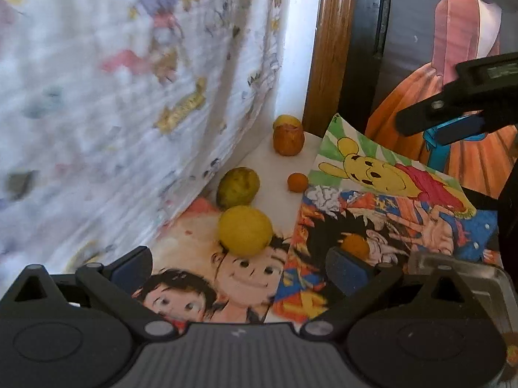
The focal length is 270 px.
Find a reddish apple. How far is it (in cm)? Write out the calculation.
Position in the image: (287, 140)
Endpoints: (273, 139), (304, 139)
Apparent size = 304 - 273 = 31 px
Actual size ~ 6.2 cm
Depth = focal length * actual size / apparent size = 270 * 6.2 / 31 = 54.0 cm
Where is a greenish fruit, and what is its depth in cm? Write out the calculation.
Position in the image: (238, 187)
Endpoints: (216, 192), (260, 182)
Apparent size = sqrt((260 - 216)**2 + (192 - 182)**2) = 45 px
Actual size ~ 6.0 cm
Depth = focal length * actual size / apparent size = 270 * 6.0 / 45 = 36.0 cm
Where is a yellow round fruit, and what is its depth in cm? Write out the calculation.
Position in the image: (246, 231)
Endpoints: (224, 211), (263, 249)
Apparent size = sqrt((263 - 224)**2 + (249 - 211)**2) = 54 px
Actual size ~ 5.9 cm
Depth = focal length * actual size / apparent size = 270 * 5.9 / 54 = 29.5 cm
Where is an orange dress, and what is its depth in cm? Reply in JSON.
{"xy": [458, 148], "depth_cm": 65.6}
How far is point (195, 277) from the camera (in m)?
0.27
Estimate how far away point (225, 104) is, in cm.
32.8
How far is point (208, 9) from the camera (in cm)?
19.5
